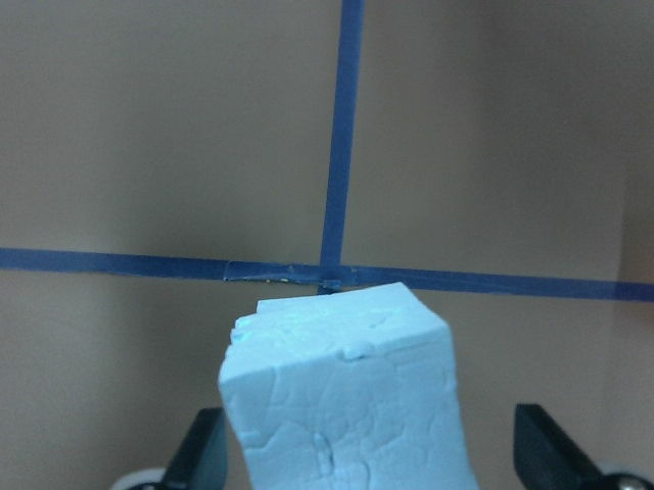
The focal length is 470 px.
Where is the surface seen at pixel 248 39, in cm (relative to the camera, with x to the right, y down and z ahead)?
(-3.8, -9.7, 22.0)

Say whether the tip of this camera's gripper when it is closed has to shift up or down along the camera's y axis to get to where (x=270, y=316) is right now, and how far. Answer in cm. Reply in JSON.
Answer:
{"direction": "up", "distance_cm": 3.1}

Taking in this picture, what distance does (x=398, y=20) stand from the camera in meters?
0.225

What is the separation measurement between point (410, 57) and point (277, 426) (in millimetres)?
177

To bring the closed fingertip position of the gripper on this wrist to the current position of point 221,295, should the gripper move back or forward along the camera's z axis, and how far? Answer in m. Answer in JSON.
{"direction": "forward", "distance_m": 0.070}

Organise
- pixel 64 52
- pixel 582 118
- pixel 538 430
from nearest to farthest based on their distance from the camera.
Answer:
1. pixel 538 430
2. pixel 64 52
3. pixel 582 118

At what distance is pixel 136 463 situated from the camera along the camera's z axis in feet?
0.768

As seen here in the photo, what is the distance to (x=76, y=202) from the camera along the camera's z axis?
8.68 inches

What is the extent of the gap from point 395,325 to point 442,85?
135 millimetres

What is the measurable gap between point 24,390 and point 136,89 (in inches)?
6.03

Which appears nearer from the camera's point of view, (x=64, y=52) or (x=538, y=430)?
(x=538, y=430)

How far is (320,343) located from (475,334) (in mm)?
127

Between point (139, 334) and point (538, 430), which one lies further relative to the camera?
point (139, 334)

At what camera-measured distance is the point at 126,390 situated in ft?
0.756

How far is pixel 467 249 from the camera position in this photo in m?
0.238

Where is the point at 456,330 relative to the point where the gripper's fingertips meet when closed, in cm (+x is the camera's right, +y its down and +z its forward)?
(5.2, -1.5, 8.1)

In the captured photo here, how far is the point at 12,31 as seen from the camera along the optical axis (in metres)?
0.211

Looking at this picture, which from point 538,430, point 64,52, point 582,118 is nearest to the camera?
point 538,430

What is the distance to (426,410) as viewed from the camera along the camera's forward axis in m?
0.140

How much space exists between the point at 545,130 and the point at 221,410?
0.654ft

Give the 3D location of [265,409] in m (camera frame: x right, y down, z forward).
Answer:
(-0.018, 0.046, 0.135)

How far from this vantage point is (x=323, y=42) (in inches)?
8.78

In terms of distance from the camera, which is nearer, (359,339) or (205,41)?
(359,339)

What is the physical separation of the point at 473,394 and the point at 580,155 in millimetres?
134

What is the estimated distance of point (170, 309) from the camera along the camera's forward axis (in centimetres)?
22.9

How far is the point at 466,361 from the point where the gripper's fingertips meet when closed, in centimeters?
10.1

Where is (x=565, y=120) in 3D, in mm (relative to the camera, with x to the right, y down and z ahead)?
(118, -63, 237)
